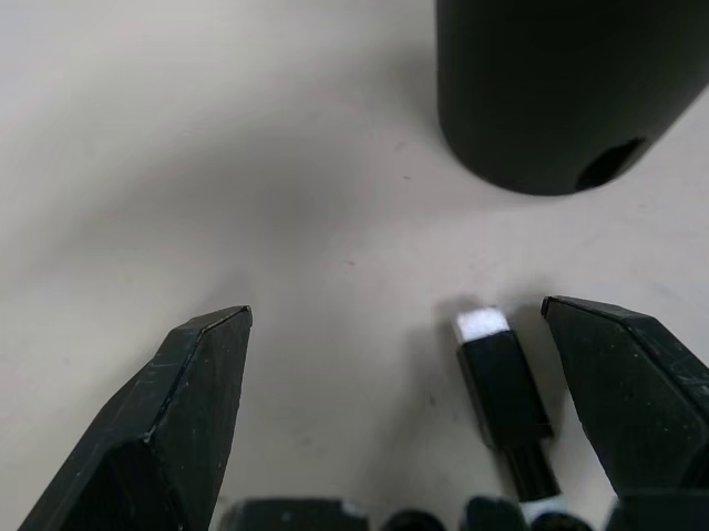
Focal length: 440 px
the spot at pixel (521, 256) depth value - 4.5 in.
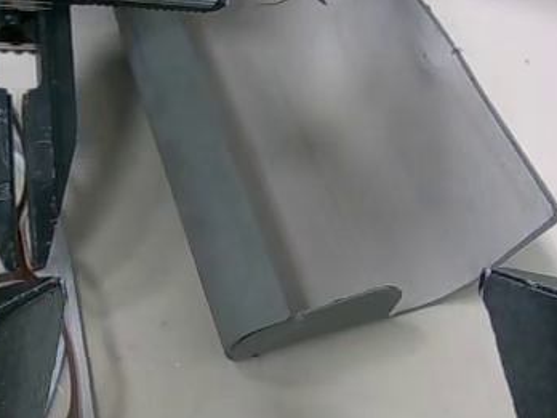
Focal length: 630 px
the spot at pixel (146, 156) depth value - 8.3 in.
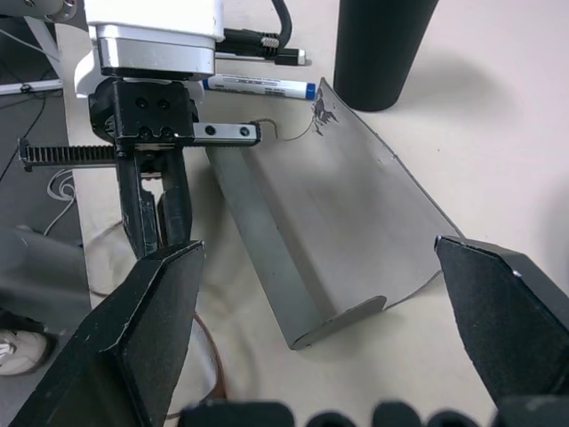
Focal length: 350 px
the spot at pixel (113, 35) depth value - 4.9 in.
